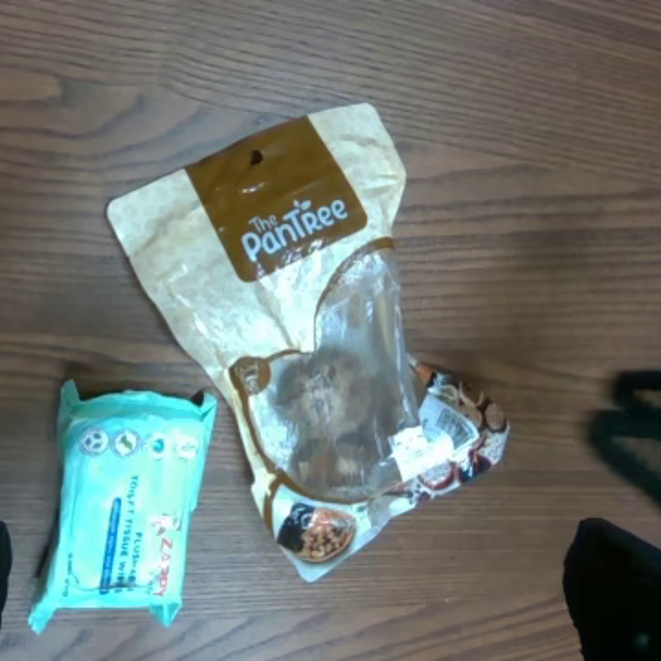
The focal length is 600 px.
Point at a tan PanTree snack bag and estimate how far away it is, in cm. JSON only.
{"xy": [252, 232], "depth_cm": 28.5}
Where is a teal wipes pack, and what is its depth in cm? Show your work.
Position in the image: (134, 434)
Opposite edges: (109, 607), (139, 392)
Size in the image = √((139 − 109)² + (607 − 392)²) = 217 px
Actual size ≈ 10.8 cm
Distance = focal length × actual size ÷ size in the image = 600 × 10.8 ÷ 217 = 29.9 cm
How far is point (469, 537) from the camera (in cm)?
38.6
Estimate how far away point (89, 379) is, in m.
0.304
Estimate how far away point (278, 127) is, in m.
0.300
